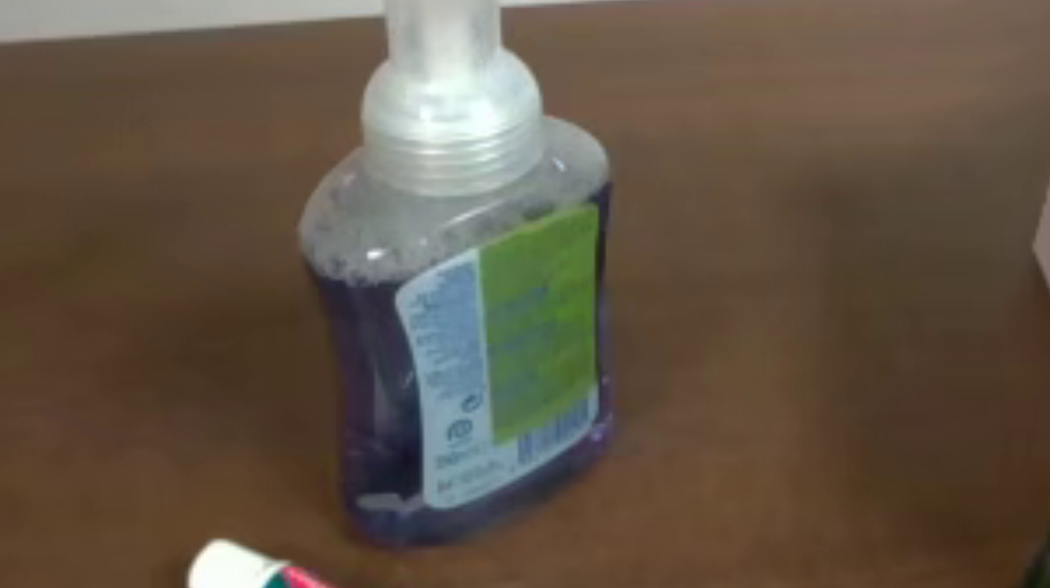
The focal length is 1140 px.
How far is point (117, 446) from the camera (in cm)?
34.6
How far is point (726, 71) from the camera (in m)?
0.539
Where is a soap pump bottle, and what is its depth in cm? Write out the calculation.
Location: (460, 211)
Opposite edges: (304, 236), (606, 201)
Apparent span = sqrt((606 - 304)^2 + (236 - 201)^2) = 304 px
Actual span ≈ 7.2 cm
Depth = focal length * actual span / apparent span = 1140 * 7.2 / 304 = 27.0 cm
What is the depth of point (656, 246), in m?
0.421
